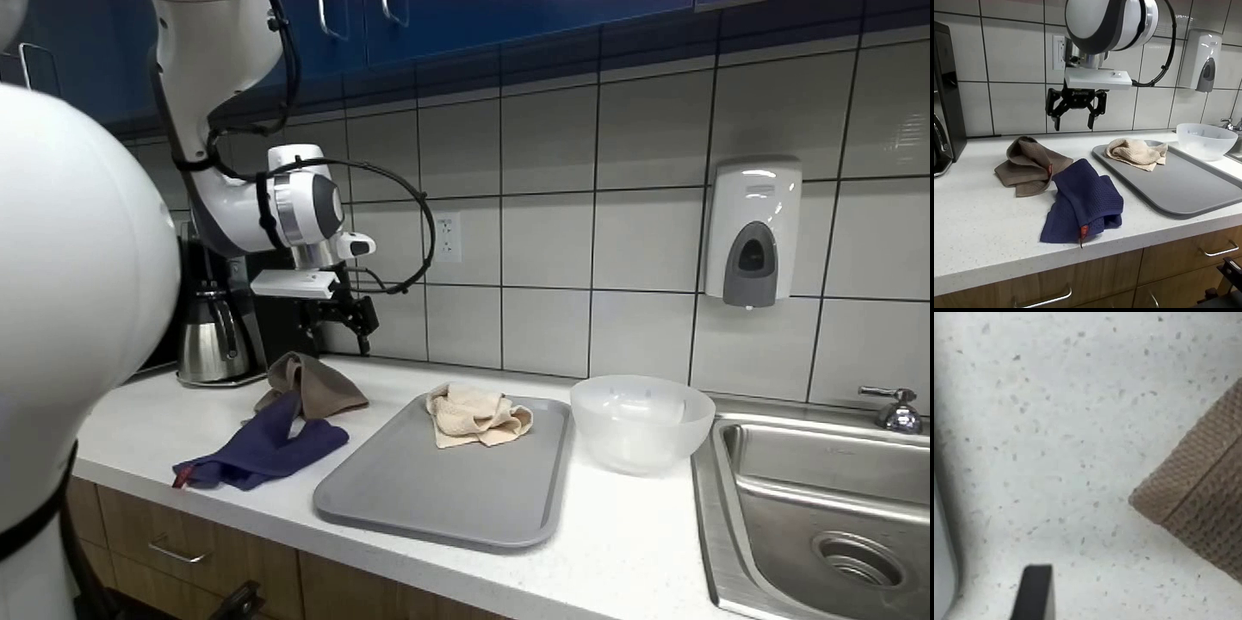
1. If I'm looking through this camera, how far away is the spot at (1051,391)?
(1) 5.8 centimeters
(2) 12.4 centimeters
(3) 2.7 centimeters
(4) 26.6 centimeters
(4) 26.6 centimeters
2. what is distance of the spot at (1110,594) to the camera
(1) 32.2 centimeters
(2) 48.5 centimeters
(1) 32.2 centimeters
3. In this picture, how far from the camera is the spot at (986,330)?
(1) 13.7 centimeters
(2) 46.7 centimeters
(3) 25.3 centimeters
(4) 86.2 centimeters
(3) 25.3 centimeters
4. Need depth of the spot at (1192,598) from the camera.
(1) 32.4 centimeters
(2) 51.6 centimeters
(1) 32.4 centimeters
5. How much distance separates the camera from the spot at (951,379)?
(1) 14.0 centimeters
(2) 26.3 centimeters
(2) 26.3 centimeters
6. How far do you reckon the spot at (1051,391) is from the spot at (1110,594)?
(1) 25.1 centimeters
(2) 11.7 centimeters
(2) 11.7 centimeters
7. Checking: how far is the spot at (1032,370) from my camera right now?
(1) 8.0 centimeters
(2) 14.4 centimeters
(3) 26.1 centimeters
(3) 26.1 centimeters
